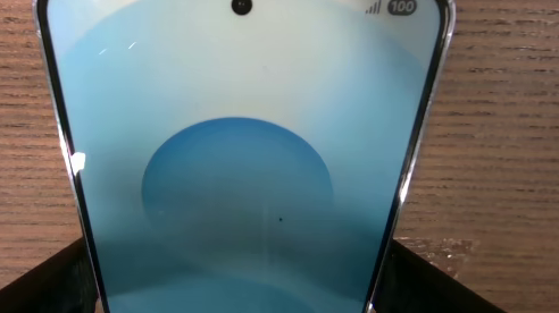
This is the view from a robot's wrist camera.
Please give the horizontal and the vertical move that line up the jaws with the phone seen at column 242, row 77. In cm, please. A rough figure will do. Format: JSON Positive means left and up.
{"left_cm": 0, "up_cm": 5}

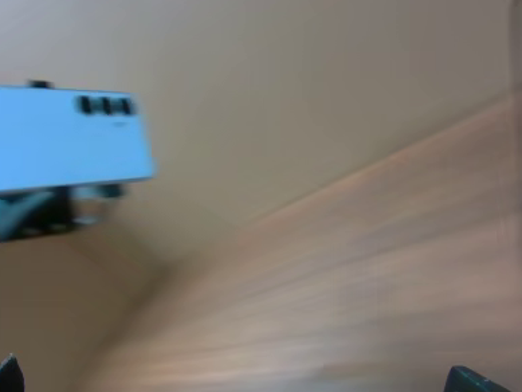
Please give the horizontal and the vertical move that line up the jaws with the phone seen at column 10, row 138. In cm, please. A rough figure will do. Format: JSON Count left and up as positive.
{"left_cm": 14, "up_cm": 1}

